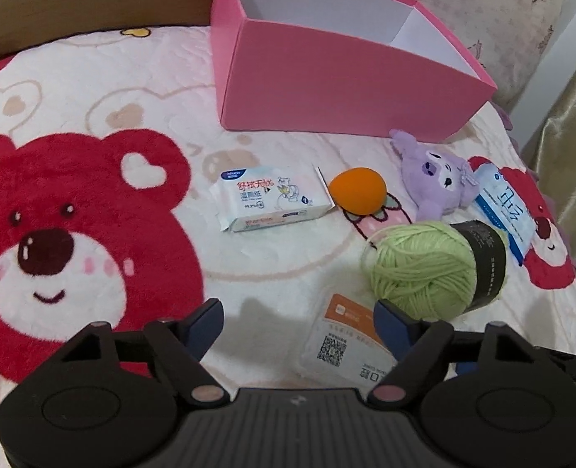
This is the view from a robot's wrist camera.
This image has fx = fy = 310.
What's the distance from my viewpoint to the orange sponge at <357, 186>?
Looking through the camera, the orange sponge at <357, 186> is about 239 mm away.
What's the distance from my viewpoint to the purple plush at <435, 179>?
Looking through the camera, the purple plush at <435, 179> is about 265 mm away.
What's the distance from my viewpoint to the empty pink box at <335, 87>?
Looking through the camera, the empty pink box at <335, 87> is about 232 mm away.
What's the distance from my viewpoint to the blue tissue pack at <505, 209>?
Looking through the camera, the blue tissue pack at <505, 209> is about 308 mm away.
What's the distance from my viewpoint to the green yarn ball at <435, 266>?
Looking through the camera, the green yarn ball at <435, 266> is about 179 mm away.
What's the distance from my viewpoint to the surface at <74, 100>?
Looking through the camera, the surface at <74, 100> is about 223 mm away.
